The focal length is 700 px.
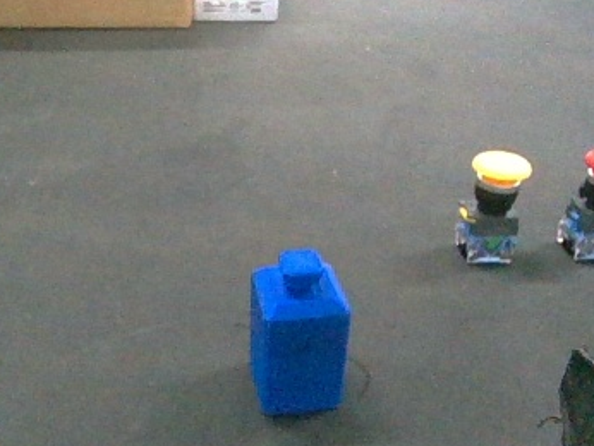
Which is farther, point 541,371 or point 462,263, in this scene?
point 462,263

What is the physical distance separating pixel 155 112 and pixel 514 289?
46.1 centimetres

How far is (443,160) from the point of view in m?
0.707

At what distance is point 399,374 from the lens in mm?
425

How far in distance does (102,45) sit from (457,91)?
0.512m

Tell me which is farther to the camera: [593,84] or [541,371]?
[593,84]

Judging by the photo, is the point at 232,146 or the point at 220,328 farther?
the point at 232,146

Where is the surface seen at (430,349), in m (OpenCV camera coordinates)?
(0.083, 0.080, 0.448)

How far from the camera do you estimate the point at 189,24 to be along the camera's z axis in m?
1.114

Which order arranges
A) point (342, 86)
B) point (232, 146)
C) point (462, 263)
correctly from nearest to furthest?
point (462, 263) → point (232, 146) → point (342, 86)

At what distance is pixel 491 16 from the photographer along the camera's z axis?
123.7 centimetres

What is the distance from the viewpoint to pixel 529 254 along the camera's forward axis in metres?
0.551

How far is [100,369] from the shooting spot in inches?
16.32

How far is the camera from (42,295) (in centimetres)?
47.6

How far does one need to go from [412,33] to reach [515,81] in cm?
23.8

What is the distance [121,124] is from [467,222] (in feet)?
1.351

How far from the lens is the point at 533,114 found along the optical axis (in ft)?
2.759

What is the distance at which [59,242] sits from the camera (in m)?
0.541

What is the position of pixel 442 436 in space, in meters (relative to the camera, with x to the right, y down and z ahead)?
(0.078, 0.117, 0.386)

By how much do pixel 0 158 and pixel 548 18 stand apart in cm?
95.0

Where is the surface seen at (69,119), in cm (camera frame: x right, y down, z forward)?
(-25.9, -11.9, 77.2)

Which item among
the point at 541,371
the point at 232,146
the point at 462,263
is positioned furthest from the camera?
the point at 232,146

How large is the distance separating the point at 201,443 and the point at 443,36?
0.897 metres
